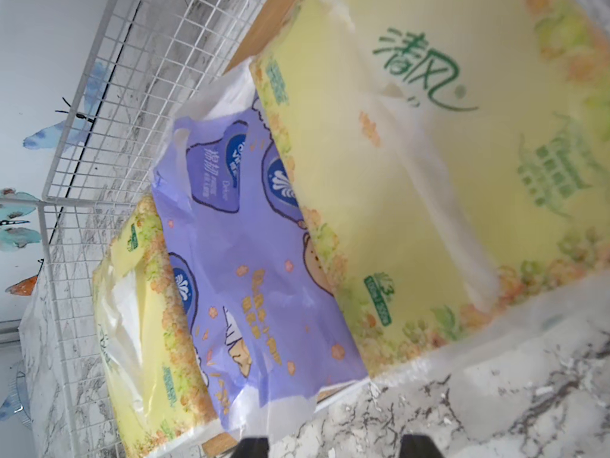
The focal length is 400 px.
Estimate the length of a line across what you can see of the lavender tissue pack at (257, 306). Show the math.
Physical span ≈ 14.2 cm
Endpoints: (182, 118), (303, 422)
Apparent span = √((303 − 182)² + (422 − 118)²) = 327 px
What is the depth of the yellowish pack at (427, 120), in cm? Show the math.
Physical span ≈ 9.1 cm
Endpoints: (291, 181), (608, 41)
Apparent span = √((608 − 291)² + (181 − 41)²) = 347 px
Distance from the camera = focal length × physical span ÷ apparent span = 400 × 9.1 ÷ 347 = 10.5 cm
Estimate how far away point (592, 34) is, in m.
0.082
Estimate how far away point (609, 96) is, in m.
0.081
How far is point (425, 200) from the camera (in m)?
0.107
